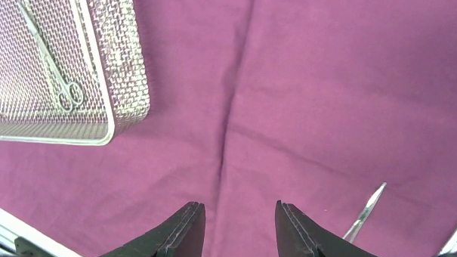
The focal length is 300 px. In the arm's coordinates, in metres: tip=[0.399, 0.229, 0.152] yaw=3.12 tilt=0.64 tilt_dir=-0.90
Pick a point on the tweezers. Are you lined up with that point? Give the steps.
Tweezers: at (356, 226)
Going straight down, the gripper lands at: (303, 134)
Gap right in the image ≈ 0.058 m
Gap up in the image ≈ -0.081 m
Image right, in the arm's axes = (cos(yaw), sin(yaw)) = (cos(3.12), sin(3.12)) = (-1.000, 0.022)
Image up, in the arm's axes = (-sin(yaw), cos(yaw)) = (-0.022, -1.000)
Move = gap right × image right + gap up × image up = 0.058 × (-1.000, 0.022) + (-0.081) × (-0.022, -1.000) = (-0.056, 0.082) m
New position = tip + move = (0.399, 0.229) + (-0.056, 0.082) = (0.343, 0.311) m
Distance to move = √((-0.056)² + 0.082²) = 0.099 m
Lined up (within 0.02 m)? 0.099 ≥ 0.02, so no
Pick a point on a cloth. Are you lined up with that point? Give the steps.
Cloth: at (303, 96)
Going straight down, the gripper lands at: (303, 134)
Gap right in the image ≈ -0.003 m
Gap up in the image ≈ 0.034 m
Image right, in the arm's axes = (cos(yaw), sin(yaw)) = (cos(3.12), sin(3.12)) = (-1.000, 0.022)
Image up, in the arm's axes = (-sin(yaw), cos(yaw)) = (-0.022, -1.000)
Move = gap right × image right + gap up × image up = -0.003 × (-1.000, 0.022) + 0.034 × (-0.022, -1.000) = (0.002, -0.034) m
New position = tip + move = (0.399, 0.229) + (0.002, -0.034) = (0.401, 0.195) m
Distance to move = √(0.002² + (-0.034)²) = 0.034 m
Lined up (within 0.02 m)? 0.034 ≥ 0.02, so no
